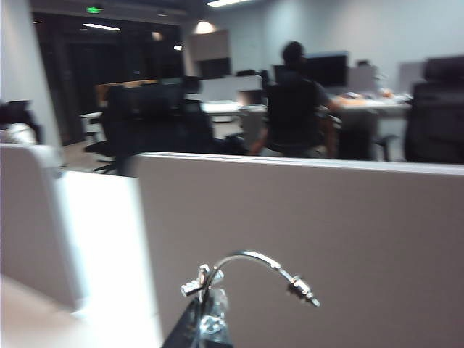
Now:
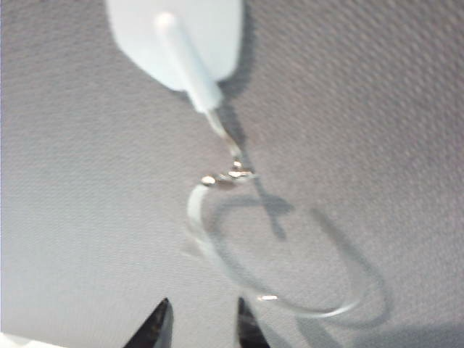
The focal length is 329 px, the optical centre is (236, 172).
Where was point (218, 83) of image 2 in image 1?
out of view
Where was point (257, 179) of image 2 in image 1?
out of view
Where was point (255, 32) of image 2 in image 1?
out of view
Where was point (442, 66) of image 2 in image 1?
out of view
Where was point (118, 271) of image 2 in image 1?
out of view
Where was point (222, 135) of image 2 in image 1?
out of view
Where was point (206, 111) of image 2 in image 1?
out of view
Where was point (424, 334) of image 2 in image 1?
out of view
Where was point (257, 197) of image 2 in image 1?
out of view
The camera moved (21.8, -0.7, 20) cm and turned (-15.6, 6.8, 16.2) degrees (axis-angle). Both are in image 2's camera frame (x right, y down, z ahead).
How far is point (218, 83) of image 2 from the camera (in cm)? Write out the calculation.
Same point in image 1: out of view, so can't triangulate
Depth by eye ≈ 8.4 cm
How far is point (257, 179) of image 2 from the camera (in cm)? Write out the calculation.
Same point in image 1: out of view, so can't triangulate
Depth by eye ≈ 10.2 cm
